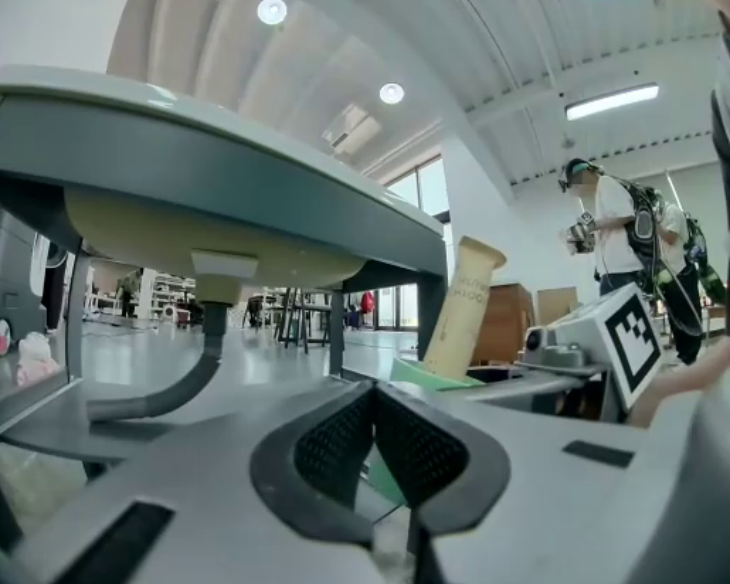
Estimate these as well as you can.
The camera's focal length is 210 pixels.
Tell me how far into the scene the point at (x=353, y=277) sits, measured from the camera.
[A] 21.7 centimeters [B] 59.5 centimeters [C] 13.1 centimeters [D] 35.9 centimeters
B
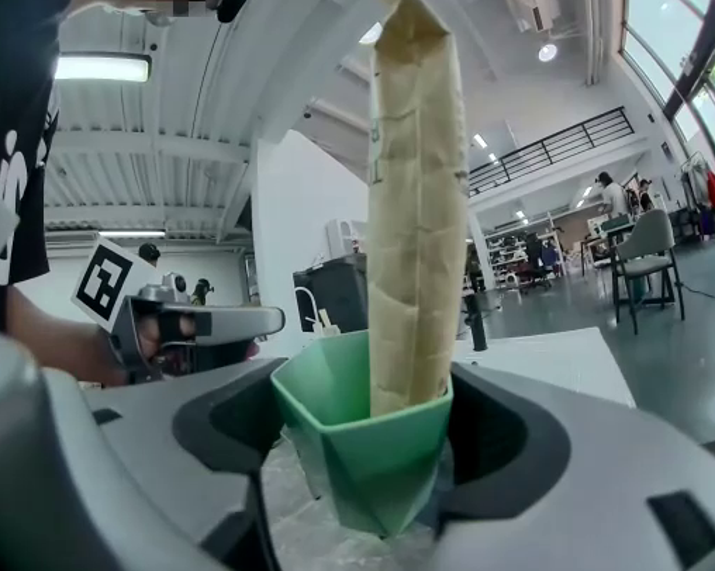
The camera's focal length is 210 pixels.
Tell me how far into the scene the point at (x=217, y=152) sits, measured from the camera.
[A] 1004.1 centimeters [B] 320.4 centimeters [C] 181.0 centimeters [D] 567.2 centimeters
C
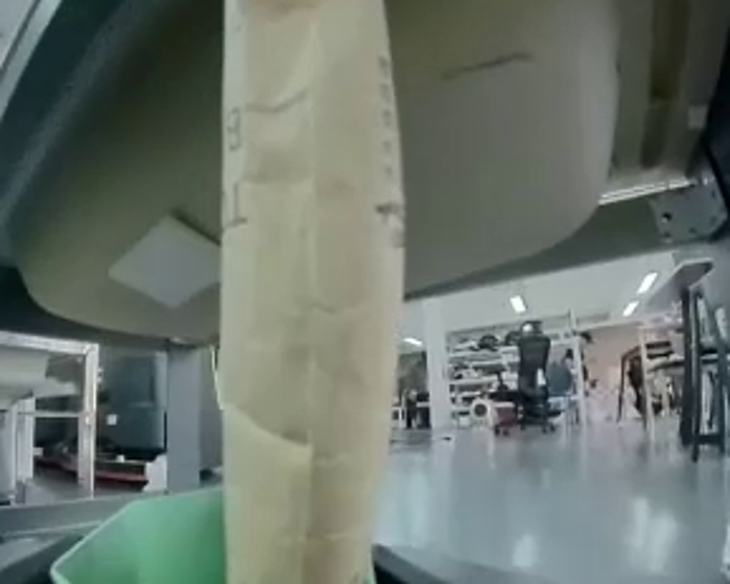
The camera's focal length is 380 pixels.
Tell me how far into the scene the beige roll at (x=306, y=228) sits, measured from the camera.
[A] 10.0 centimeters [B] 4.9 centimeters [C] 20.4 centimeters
B
